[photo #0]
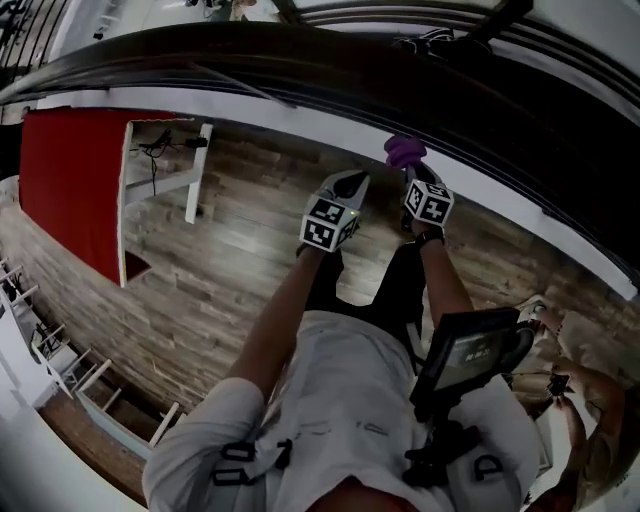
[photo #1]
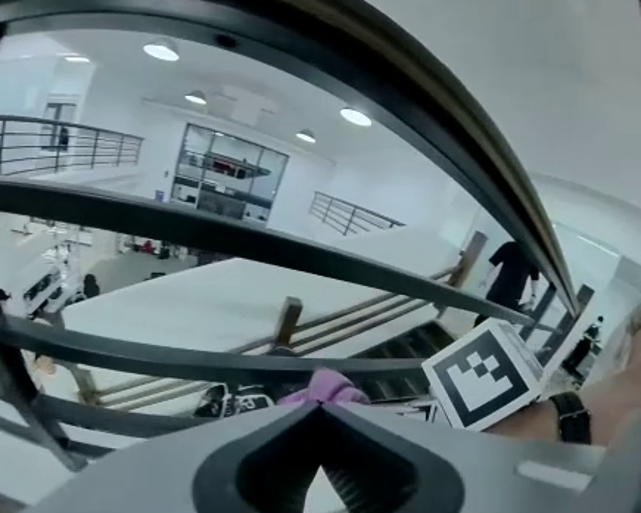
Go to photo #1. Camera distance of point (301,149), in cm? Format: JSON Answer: {"answer_cm": 711}
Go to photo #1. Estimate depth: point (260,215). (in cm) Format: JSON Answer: {"answer_cm": 793}
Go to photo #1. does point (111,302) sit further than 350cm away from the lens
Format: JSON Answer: {"answer": false}
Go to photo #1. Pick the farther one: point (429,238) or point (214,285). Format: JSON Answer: {"answer": "point (429,238)"}
